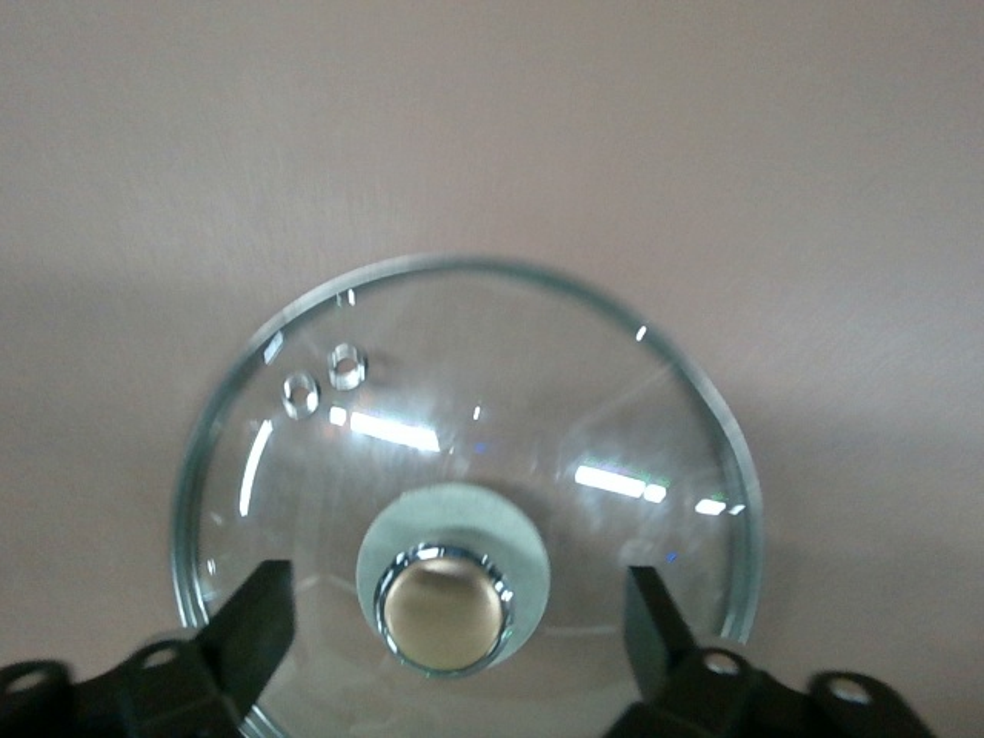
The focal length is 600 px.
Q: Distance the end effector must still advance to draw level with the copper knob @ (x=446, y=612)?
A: 0.019 metres
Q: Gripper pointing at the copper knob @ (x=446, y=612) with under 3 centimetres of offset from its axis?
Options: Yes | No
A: Yes
